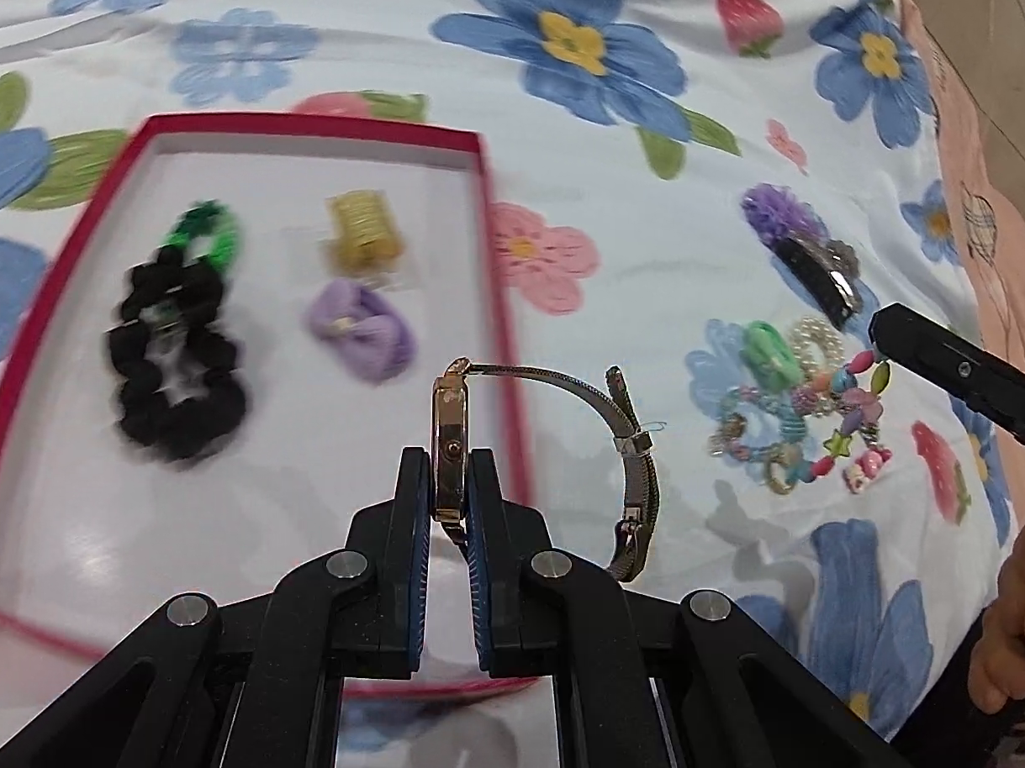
In terms of actual size, which is smaller: the black scrunchie at pixel 174,359 or the purple scrunchie at pixel 363,327?
purple scrunchie
Judging by the image, which way, down or up, should the black scrunchie at pixel 174,359 go to reach the yellow clip?
up
With the red-rimmed tray at pixel 490,286 as the goal, is the required motion of the black scrunchie at pixel 174,359 to the left or to the right in the image?
right
